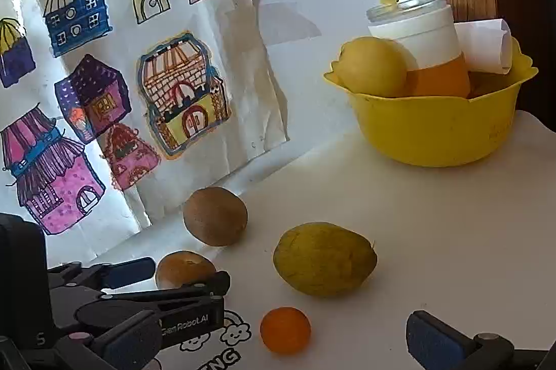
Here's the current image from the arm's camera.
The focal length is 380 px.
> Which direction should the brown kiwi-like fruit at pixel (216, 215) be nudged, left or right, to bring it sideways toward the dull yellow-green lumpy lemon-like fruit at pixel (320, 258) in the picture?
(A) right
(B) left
A
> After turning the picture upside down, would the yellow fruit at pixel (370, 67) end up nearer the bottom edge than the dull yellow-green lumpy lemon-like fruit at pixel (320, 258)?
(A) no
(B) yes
B
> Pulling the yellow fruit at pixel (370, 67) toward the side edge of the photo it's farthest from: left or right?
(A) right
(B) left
B
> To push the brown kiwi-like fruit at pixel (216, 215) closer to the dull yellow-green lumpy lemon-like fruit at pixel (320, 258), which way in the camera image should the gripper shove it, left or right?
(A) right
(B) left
A
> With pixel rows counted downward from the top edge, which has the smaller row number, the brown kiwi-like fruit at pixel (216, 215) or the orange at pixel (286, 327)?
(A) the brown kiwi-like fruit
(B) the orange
A
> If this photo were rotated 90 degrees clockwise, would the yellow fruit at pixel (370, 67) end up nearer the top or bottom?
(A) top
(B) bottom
B
